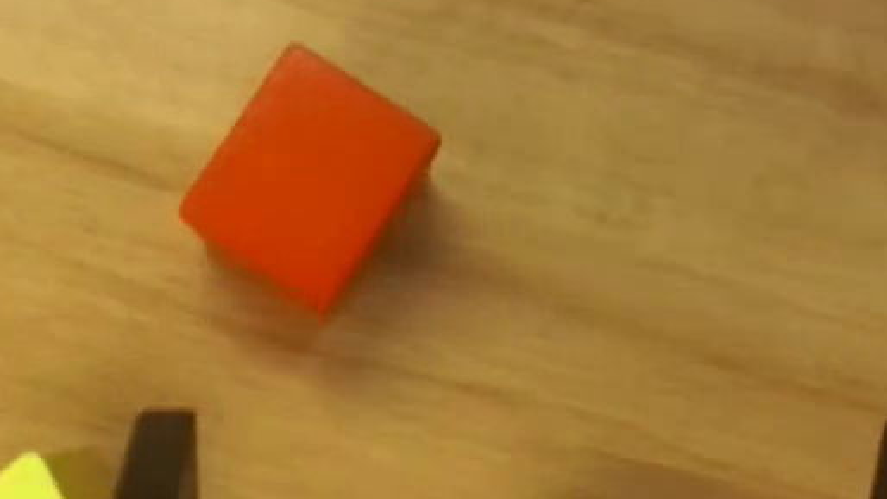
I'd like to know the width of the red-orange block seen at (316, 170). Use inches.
1.1 in

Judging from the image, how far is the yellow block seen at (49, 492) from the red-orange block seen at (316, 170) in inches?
2.5 in

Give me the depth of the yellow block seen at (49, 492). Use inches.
7.4 in

